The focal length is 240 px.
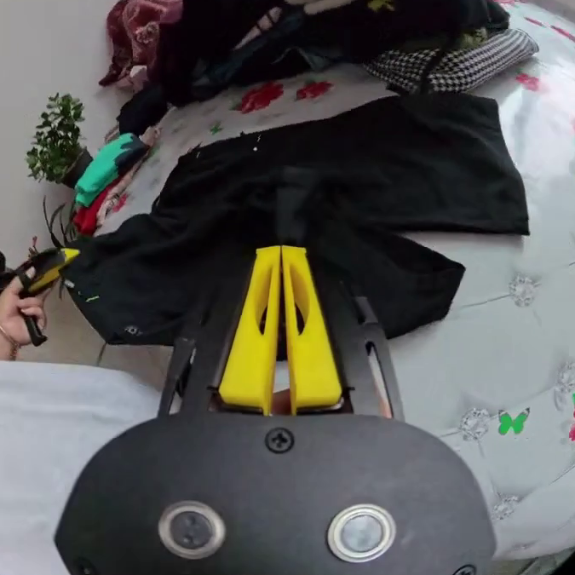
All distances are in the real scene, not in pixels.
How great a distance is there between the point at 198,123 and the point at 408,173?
0.634 meters

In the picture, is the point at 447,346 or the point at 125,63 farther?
the point at 125,63

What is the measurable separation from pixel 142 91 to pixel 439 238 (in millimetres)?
1269

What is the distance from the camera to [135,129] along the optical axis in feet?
2.407

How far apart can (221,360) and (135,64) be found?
1599 mm

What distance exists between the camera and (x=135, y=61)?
73.8 cm

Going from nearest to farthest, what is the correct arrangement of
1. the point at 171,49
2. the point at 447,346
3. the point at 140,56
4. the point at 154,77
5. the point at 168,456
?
the point at 168,456 < the point at 447,346 < the point at 171,49 < the point at 154,77 < the point at 140,56

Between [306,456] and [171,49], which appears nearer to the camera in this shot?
[306,456]

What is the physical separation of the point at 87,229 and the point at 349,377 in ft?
2.953

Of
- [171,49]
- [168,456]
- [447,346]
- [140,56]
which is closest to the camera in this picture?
[168,456]

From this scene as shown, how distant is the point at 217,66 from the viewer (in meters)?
0.457

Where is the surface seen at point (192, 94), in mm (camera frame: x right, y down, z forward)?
(-323, -656, 610)

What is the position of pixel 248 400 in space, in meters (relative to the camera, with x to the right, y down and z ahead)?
(-0.010, 0.032, 0.063)

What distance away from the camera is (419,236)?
0.805 feet

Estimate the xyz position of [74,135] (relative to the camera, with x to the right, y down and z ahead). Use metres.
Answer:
(-0.937, -0.637, 0.638)

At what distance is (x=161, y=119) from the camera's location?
0.741 metres

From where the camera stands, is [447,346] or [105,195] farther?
[105,195]

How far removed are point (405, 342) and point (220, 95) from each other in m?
0.819

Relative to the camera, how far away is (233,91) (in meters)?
0.552

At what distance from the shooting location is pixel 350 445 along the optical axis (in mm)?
48

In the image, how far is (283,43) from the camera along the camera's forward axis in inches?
14.26

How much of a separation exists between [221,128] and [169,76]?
0.350m

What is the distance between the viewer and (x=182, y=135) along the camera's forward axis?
0.588 m
